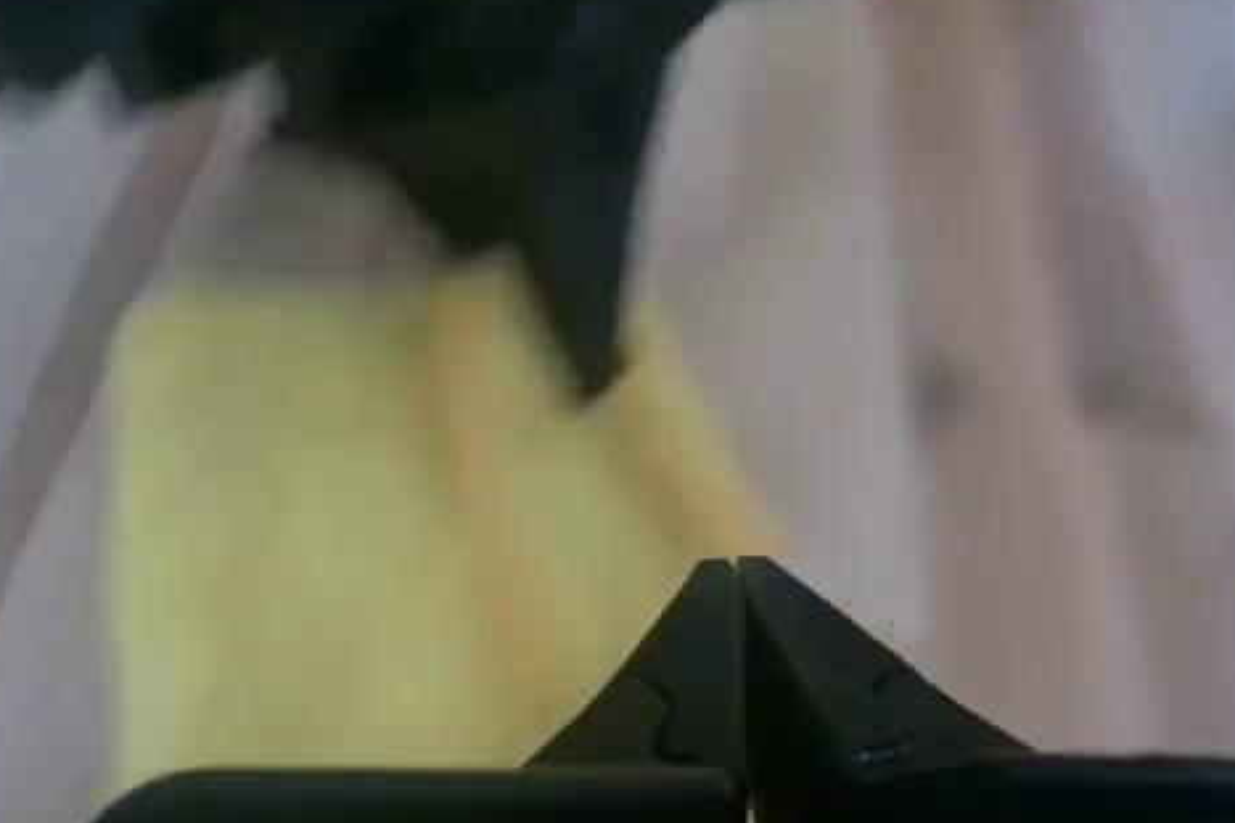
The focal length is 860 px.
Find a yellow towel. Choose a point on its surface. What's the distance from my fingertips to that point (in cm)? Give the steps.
Where the fingertips would meet: pixel (725, 590), depth ≈ 10.9 cm
Yellow towel: pixel (408, 541), depth ≈ 17.0 cm
Ahead = object depth − fingertip depth = 17.0 − 10.9 = 6.1 cm
Right of the fingertips ≈ -5.7 cm
Down from the fingertips ≈ 0.1 cm
Distance = √(ahead² + right² + down²) = √(6.1² + (-5.7)² + 0.1²) = 8.3 cm
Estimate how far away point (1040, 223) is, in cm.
23.7
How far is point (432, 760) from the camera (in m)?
0.151
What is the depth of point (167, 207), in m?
0.201
